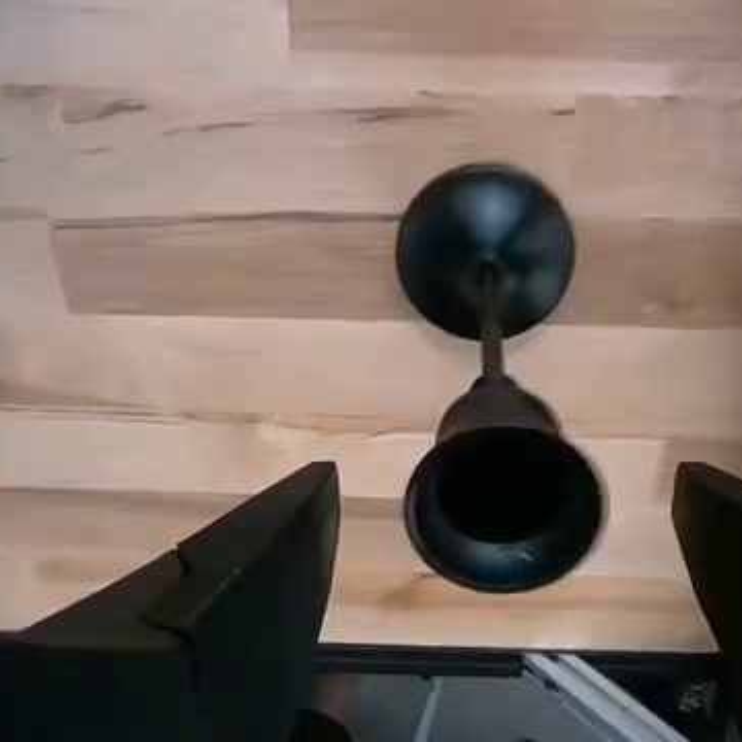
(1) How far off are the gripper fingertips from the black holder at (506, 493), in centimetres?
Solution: about 0.8 centimetres
